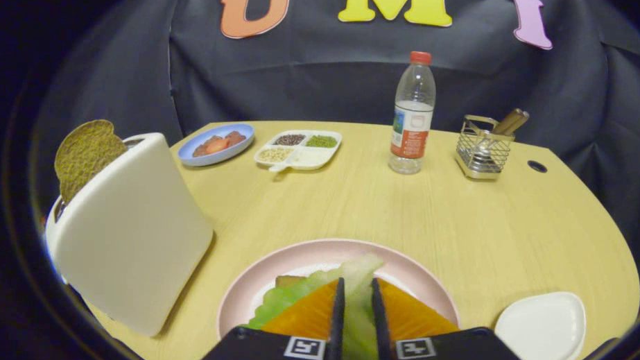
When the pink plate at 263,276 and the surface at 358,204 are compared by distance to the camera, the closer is the pink plate at 263,276.
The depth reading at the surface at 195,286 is 0.21 metres.
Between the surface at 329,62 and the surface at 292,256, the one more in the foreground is the surface at 292,256.
